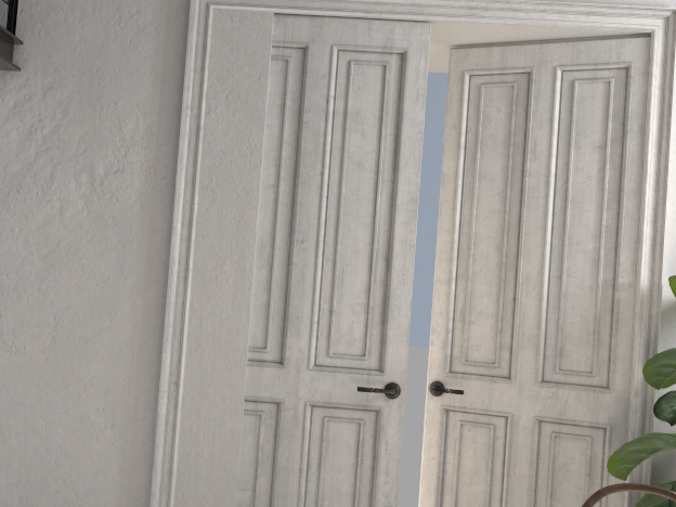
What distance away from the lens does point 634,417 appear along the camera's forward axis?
4.58 m

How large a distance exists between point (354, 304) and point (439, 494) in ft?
3.70

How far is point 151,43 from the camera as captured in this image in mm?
4849

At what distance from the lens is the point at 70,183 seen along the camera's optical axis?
15.8ft

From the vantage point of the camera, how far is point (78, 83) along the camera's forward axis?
15.9 ft

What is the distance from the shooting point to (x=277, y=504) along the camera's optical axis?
15.4 feet

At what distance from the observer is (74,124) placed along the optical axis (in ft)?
15.9

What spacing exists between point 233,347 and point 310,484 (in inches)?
30.5

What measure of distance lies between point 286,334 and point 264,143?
0.96 meters

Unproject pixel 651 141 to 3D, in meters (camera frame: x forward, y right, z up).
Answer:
(4.66, 1.52, 0.54)

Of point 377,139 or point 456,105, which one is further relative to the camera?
point 456,105

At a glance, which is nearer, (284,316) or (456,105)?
(284,316)

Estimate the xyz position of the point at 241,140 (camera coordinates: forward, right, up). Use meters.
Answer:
(4.79, -0.48, 0.56)

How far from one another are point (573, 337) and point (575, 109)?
1.15 m

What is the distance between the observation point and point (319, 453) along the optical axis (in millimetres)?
4706

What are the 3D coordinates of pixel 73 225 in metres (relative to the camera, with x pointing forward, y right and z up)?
(4.81, -1.33, 0.14)

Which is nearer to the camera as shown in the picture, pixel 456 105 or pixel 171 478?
pixel 171 478

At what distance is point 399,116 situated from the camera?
479cm

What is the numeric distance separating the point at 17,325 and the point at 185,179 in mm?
1117

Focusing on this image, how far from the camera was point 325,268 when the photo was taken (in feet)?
15.6

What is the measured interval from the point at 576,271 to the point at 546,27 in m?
1.21
